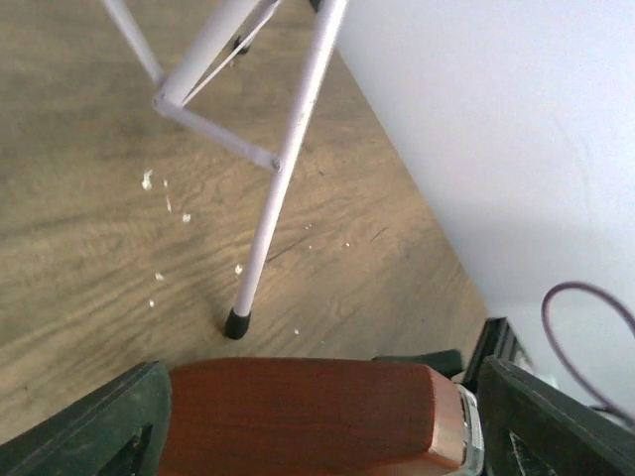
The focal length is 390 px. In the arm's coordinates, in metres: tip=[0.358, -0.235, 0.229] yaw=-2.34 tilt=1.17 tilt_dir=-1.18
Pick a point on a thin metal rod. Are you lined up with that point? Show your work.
Thin metal rod: pixel (329, 19)
Where the gripper would land if lowered straight down: (70, 445)
Error right in the picture ≈ 0.017 m
Error up in the picture ≈ 0.205 m
Picture right, in the arm's axes = (cos(yaw), sin(yaw)) = (cos(-2.34), sin(-2.34)) = (-0.696, -0.718)
Picture up, in the arm's axes = (-sin(yaw), cos(yaw)) = (0.718, -0.696)
Move = error right * picture right + error up * picture up = 0.017 * (-0.696, -0.718) + 0.205 * (0.718, -0.696) = (0.135, -0.155) m
New position = tip + move = (0.358, -0.235) + (0.135, -0.155) = (0.493, -0.390) m
Distance to move = sqrt(0.135^2 + (-0.155)^2) = 0.206 m
Lined up (within 0.02 m)? 0.206 >= 0.02, so no
